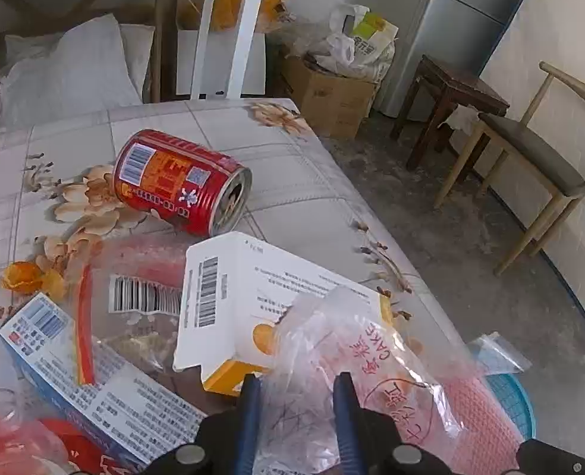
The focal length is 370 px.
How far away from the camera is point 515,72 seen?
1.318m

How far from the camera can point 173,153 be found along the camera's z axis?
244mm

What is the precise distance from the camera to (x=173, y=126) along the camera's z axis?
385 millimetres

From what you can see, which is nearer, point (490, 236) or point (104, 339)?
point (104, 339)

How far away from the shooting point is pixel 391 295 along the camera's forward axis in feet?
0.887

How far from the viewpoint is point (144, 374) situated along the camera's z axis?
14.1 cm

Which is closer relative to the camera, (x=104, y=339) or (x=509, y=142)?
(x=104, y=339)

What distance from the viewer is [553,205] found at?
0.872 m

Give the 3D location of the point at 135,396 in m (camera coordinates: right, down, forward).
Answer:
(-0.067, 0.064, 0.133)

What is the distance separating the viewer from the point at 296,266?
7.45 inches

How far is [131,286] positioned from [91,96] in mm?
1093

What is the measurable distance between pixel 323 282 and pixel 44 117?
1.102 metres

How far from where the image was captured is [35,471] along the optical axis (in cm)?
9.9

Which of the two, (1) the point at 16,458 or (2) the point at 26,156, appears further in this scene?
(2) the point at 26,156

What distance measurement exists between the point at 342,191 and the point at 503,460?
281 millimetres

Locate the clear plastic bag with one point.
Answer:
[357,372]

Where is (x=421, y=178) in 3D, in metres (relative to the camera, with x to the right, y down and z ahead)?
(0.518, -0.251, 1.413)

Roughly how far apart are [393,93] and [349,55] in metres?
0.430
